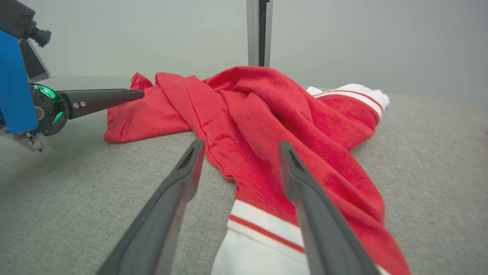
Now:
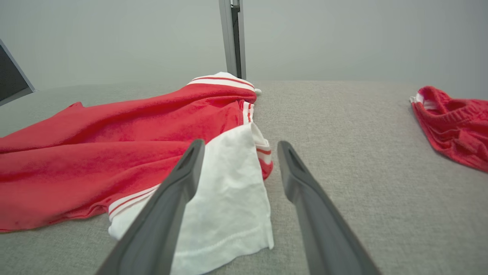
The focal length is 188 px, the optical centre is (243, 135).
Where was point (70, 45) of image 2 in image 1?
[84, 28]
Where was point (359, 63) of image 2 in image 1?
[403, 69]
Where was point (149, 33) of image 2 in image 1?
[166, 20]
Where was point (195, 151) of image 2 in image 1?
on the gripper
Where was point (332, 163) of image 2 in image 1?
[403, 235]
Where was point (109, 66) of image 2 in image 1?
[123, 53]
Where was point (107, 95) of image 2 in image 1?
hidden
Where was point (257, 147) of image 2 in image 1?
hidden
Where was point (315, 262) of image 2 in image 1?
on the gripper
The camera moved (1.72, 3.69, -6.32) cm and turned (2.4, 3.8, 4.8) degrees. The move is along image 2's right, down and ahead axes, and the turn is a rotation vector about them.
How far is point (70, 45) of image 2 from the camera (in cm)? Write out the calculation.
Same point in image 1: (84, 28)
Lens distortion: too large to triangulate
Estimated depth ≈ 69.4 cm
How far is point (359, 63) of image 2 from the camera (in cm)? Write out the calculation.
Same point in image 1: (403, 69)
Lens distortion: too large to triangulate
Estimated depth ≈ 62.2 cm
